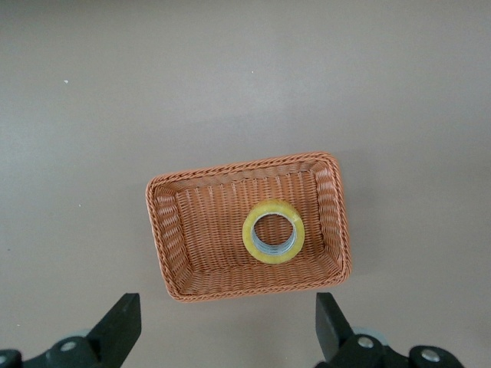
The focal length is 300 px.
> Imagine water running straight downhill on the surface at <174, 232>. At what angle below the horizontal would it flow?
roughly 65°
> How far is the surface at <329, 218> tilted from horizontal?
roughly 64°
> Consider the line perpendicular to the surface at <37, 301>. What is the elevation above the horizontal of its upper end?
roughly 90°
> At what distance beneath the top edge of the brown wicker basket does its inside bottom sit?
roughly 0.057 m
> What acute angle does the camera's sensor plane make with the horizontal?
roughly 9°
